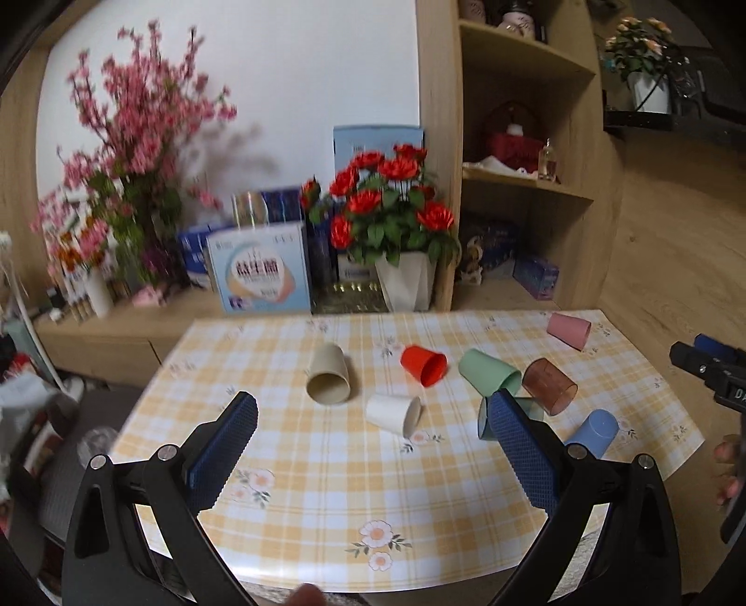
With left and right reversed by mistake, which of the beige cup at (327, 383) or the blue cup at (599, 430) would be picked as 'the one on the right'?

the beige cup

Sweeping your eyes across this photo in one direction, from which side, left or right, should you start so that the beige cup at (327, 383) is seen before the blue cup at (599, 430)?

left

